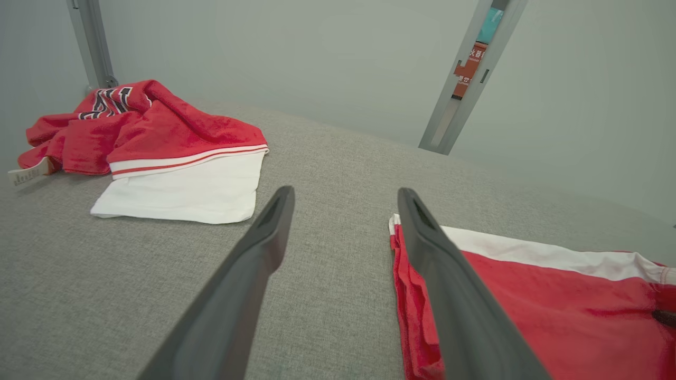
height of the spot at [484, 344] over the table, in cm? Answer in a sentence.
Its height is 14.2 centimeters.

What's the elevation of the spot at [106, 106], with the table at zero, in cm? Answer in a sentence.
Its height is 4.1 centimeters.

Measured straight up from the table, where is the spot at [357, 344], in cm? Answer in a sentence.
It's 0.0 centimeters up.

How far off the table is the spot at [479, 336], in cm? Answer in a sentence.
Its height is 14.2 centimeters.

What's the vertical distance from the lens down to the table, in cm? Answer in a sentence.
It's 19.7 centimeters up.

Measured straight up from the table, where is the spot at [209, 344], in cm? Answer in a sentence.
It's 13.1 centimeters up.

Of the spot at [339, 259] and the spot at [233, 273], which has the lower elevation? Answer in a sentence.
The spot at [339, 259] is lower.

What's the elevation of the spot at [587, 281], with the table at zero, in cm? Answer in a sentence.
It's 2.4 centimeters up.

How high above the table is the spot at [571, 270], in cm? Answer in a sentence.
It's 1.9 centimeters up.

